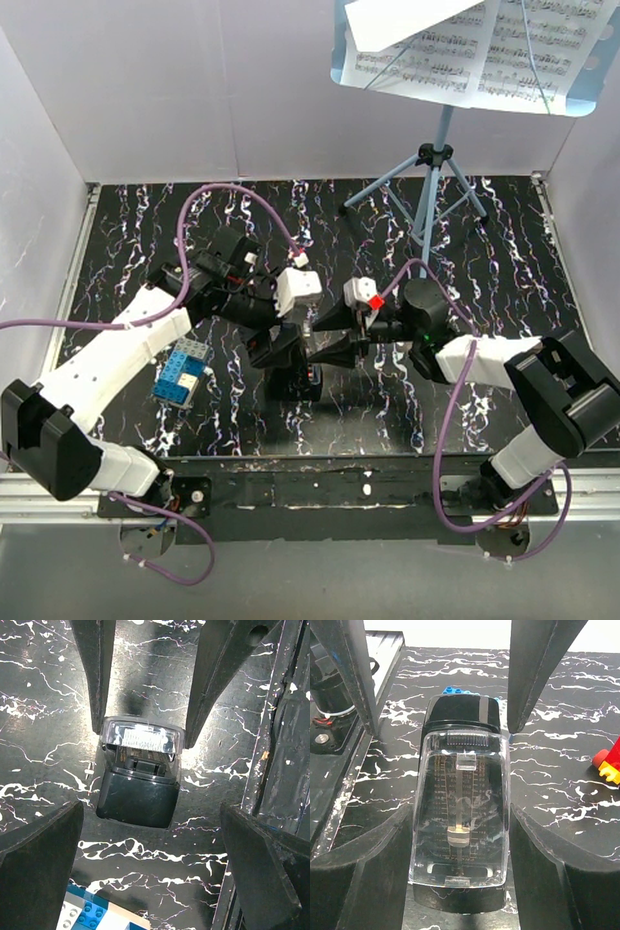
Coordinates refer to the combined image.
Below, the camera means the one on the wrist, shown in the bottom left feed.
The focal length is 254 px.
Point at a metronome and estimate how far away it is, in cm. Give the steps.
Location: (139, 781)
Opposite edges: (133, 824), (144, 718)
Size in the image = √((144 − 133)² + (824 − 718)²) = 107 px
Actual size ≈ 5.0 cm
Depth = focal length × actual size / size in the image = 254 × 5.0 / 107 = 11.9 cm
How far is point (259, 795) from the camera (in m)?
0.35
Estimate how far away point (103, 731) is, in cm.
11.9
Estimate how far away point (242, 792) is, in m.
0.34
